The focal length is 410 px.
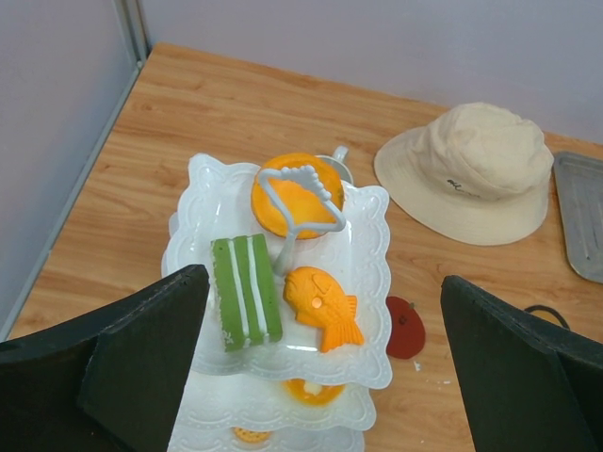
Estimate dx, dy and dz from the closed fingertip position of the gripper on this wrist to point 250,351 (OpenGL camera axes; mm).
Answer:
(-39, -55, -95)

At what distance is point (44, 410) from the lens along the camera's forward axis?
0.07 metres

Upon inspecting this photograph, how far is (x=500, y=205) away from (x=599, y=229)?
201 mm

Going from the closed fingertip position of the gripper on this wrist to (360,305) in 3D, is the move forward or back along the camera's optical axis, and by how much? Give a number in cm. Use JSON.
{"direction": "forward", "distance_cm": 11.9}

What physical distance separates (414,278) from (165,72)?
1.718 ft

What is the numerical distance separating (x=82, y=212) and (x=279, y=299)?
40.9 centimetres

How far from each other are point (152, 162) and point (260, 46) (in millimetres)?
276

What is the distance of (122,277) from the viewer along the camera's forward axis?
51.9 centimetres

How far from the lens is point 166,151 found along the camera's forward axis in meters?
0.62

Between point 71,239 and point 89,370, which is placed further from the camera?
point 71,239

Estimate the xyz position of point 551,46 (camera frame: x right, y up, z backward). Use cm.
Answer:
(38.9, 28.0, -60.7)

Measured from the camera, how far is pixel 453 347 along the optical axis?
0.427 feet

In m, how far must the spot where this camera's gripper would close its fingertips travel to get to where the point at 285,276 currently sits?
0.12

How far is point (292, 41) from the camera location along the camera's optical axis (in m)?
0.68

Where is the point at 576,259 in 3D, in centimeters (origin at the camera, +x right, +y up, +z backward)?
(43.5, -5.3, -61.3)

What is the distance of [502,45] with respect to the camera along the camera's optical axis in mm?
619

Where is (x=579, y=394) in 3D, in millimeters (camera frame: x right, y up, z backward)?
(47, -28, -65)

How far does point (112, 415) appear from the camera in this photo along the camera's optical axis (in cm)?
8.7

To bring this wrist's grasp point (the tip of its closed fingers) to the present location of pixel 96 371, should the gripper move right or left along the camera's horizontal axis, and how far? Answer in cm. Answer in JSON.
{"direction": "left", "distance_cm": 4.8}

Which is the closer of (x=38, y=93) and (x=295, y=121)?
(x=38, y=93)

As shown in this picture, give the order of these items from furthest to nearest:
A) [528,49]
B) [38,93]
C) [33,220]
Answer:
1. [528,49]
2. [33,220]
3. [38,93]

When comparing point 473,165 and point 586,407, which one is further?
point 473,165

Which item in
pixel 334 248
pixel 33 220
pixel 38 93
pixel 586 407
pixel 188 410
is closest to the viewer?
pixel 586 407

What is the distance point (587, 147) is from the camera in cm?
74.3

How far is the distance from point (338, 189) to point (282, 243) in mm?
53

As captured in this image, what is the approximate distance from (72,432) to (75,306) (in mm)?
484

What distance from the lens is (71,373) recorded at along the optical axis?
2.87 inches
